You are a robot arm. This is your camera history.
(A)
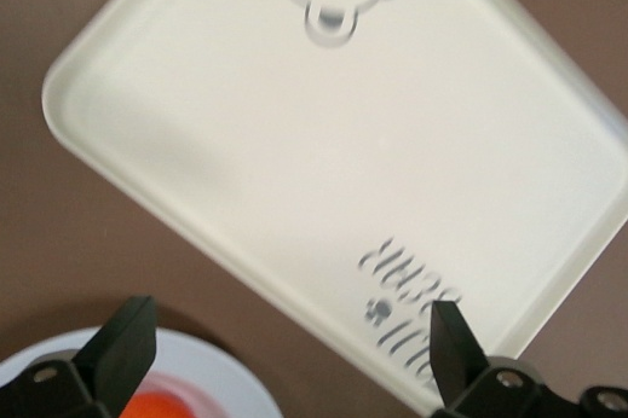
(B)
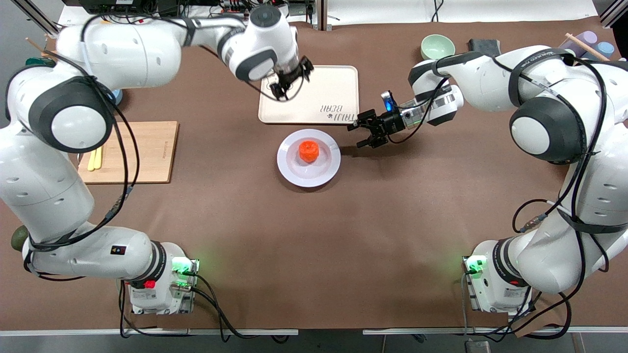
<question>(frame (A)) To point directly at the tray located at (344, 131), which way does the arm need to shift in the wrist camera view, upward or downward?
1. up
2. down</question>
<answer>1</answer>
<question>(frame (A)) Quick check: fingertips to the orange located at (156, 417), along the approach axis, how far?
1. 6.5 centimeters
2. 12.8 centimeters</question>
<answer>2</answer>
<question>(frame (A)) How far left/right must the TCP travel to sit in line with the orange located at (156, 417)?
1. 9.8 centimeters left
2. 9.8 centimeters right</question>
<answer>1</answer>
